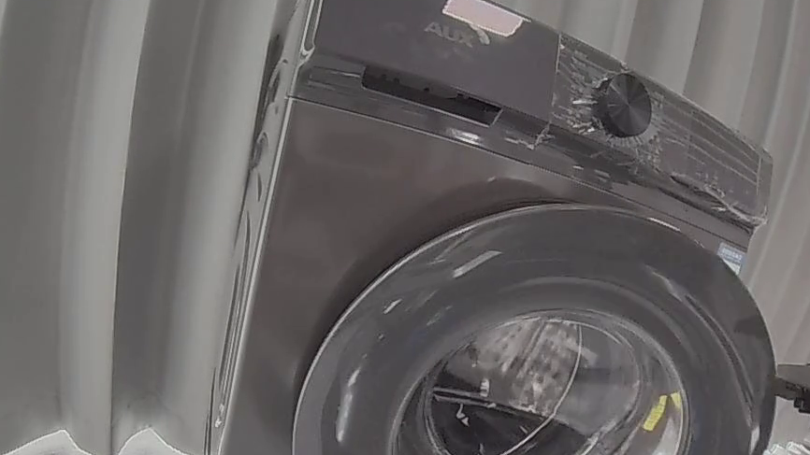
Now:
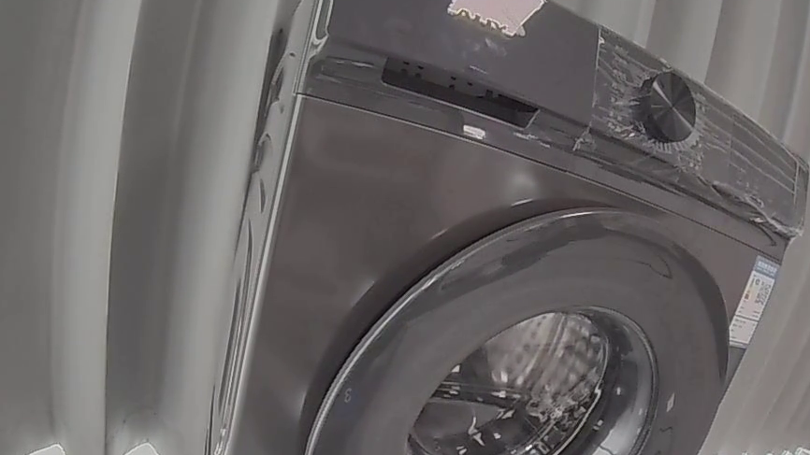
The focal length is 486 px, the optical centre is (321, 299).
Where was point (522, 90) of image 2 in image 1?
[488, 92]
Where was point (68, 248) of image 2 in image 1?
[77, 240]
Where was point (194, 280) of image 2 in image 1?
[195, 271]
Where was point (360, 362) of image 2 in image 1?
[346, 334]
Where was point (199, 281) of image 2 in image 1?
[201, 272]
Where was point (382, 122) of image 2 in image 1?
[364, 123]
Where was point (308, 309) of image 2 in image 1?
[300, 289]
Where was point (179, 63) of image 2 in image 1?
[182, 66]
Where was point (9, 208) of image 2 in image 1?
[21, 202]
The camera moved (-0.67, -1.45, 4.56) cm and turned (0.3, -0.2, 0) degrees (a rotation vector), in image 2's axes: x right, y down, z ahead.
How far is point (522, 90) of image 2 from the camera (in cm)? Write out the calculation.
Same point in image 1: (488, 92)
Lens distortion: too large to triangulate
Estimated depth ≈ 31.3 cm
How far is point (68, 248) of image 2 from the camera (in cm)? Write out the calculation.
Same point in image 1: (77, 240)
Lens distortion: too large to triangulate
Estimated depth ≈ 69.8 cm
